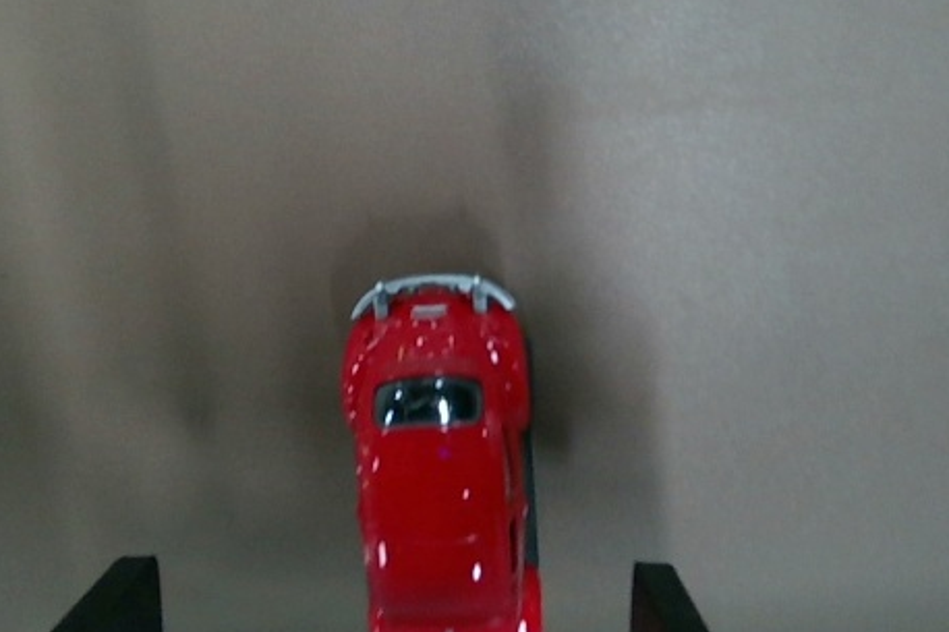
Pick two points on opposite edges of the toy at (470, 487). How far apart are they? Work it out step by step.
True size ≈ 3.8 cm
Edge pixels: (360, 493), (532, 485)
Apparent size = √((532 - 360)² + (493 - 485)²) = 172 px
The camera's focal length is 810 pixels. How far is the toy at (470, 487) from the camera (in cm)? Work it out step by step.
Depth = focal length × true size / apparent size = 810 × 3.8 / 172 = 17.9 cm
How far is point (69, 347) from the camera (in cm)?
21.1
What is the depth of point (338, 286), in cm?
20.2
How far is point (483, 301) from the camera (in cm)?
19.0
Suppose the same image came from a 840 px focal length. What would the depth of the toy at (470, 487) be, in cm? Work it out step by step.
Depth = focal length × true size / apparent size = 840 × 3.8 / 172 = 18.6 cm
